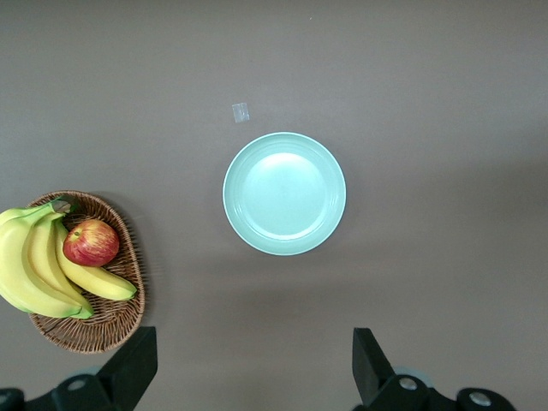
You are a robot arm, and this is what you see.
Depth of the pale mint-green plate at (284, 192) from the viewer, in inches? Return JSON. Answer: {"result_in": 21.7}
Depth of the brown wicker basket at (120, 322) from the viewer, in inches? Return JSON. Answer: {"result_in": 22.6}
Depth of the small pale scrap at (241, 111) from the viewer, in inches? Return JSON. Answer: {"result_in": 21.5}
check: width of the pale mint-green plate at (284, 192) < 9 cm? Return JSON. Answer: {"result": false}
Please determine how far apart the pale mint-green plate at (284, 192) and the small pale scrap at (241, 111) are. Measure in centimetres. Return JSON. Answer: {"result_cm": 15.1}
